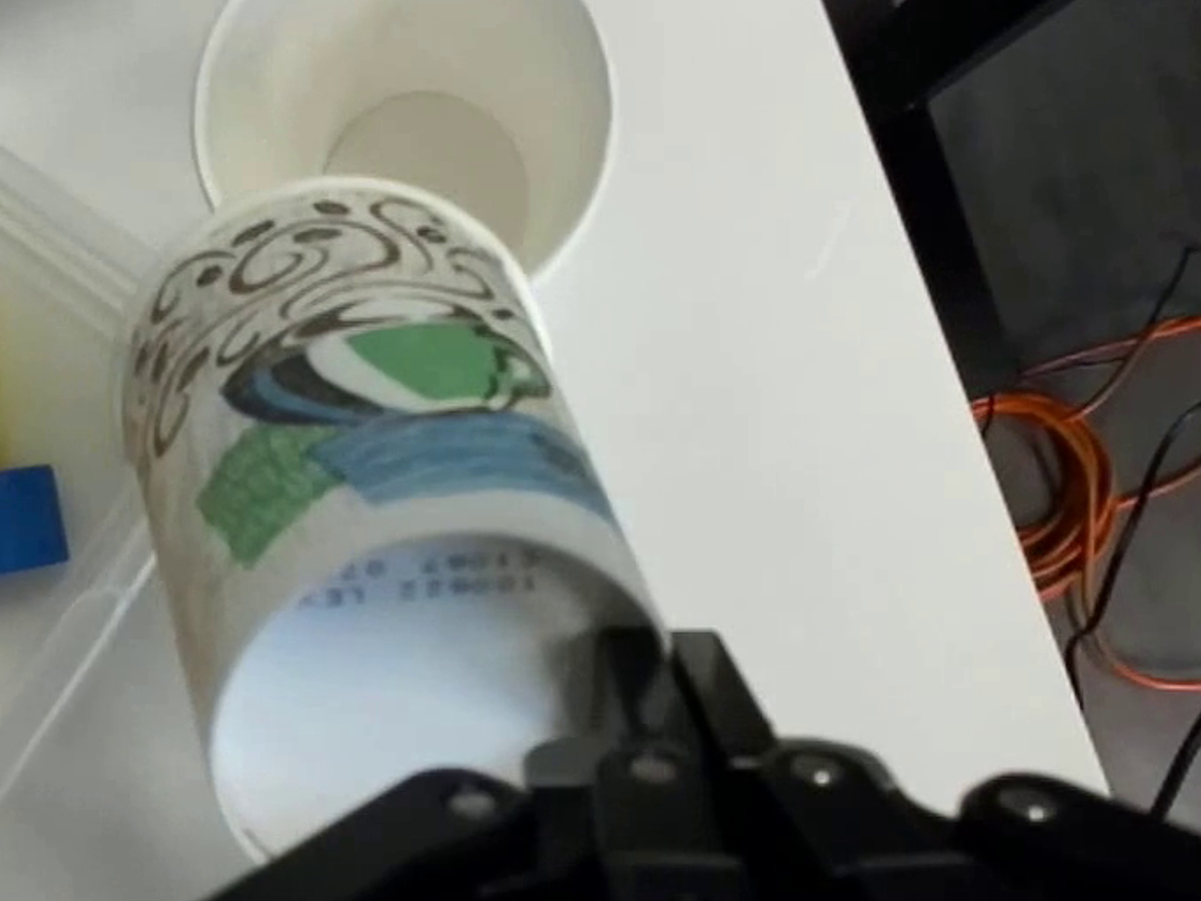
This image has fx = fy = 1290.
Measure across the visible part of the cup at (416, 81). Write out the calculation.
True size ≈ 8.5 cm
Endpoints: (209, 38), (611, 122)
Size in the image = sqrt((611 - 209)^2 + (122 - 38)^2) = 411 px
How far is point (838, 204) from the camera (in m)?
0.37
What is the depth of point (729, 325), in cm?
37.8
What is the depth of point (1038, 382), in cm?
112.9
